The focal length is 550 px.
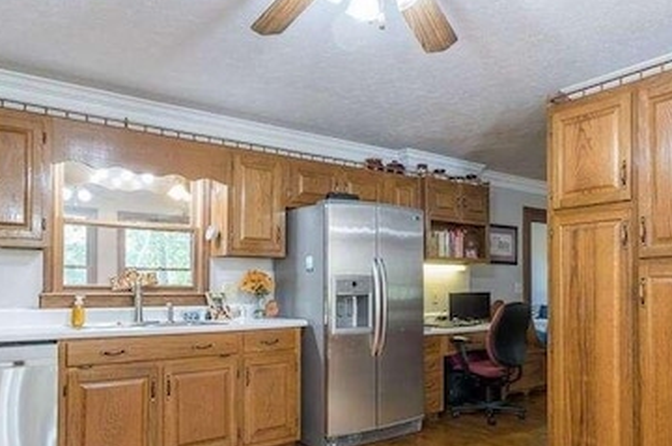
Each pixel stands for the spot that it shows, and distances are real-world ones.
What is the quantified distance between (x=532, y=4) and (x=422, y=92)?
48.1 inches

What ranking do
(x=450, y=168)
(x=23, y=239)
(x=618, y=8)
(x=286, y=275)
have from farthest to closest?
(x=450, y=168) → (x=286, y=275) → (x=23, y=239) → (x=618, y=8)

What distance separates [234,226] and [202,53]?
1.25 metres

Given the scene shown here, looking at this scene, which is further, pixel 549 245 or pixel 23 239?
pixel 23 239

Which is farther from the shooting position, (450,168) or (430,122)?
(450,168)

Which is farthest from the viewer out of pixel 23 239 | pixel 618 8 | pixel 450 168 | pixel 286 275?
pixel 450 168

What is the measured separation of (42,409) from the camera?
3.02m

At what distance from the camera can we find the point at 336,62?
3.37m

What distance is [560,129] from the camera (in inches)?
114

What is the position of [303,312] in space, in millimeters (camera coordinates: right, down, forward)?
(-229, 683, 4101)

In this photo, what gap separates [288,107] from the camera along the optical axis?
4129mm

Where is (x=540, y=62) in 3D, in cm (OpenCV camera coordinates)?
(125, -96, 330)

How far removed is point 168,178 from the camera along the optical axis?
419 centimetres

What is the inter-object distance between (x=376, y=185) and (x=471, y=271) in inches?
66.2

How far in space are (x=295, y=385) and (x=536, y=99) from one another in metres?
2.71

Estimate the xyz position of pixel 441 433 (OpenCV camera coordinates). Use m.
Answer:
(0.84, 1.67, 4.08)

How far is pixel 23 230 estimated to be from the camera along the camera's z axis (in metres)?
3.43

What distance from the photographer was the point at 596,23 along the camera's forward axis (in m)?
2.79

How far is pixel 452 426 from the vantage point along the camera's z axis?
14.1ft

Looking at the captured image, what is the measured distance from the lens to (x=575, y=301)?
2.72 meters

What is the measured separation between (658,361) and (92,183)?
3595 mm

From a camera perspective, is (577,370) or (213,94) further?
(213,94)

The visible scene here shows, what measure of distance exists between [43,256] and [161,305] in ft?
2.53
